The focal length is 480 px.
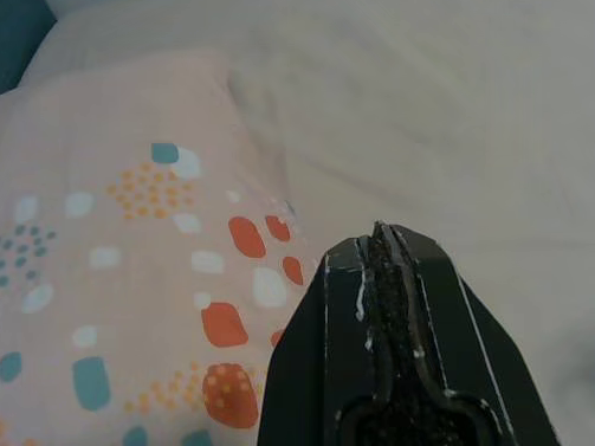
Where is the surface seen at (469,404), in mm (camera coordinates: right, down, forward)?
(22, 23, 60)

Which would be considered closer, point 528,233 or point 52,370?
point 52,370

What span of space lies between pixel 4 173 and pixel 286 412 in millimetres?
380

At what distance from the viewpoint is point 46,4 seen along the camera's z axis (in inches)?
32.70

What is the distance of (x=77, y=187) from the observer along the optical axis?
1.148ft

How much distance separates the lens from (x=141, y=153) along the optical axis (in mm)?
373

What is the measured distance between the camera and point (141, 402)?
0.834 ft

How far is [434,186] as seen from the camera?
50.1 centimetres

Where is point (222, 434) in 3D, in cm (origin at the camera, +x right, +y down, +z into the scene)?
(-3.7, 10.7, 24.8)

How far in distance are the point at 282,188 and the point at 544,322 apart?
0.959 feet

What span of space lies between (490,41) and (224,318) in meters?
0.538

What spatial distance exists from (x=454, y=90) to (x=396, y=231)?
21.21 inches

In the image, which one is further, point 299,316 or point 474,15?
point 474,15

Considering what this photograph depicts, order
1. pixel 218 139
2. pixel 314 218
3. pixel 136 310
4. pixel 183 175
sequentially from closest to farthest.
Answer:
1. pixel 136 310
2. pixel 183 175
3. pixel 218 139
4. pixel 314 218

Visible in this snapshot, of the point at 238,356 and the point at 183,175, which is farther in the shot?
the point at 183,175

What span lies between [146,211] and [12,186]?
0.352 ft

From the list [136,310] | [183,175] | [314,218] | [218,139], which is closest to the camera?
[136,310]

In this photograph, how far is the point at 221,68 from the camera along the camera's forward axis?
1.871ft

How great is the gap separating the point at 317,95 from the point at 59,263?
39.4 cm

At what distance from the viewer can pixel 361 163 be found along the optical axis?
0.534 meters

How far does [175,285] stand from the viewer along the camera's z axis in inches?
11.78

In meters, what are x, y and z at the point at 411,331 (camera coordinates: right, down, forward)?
(0.016, 0.016, 0.068)

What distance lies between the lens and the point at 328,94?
1.982ft
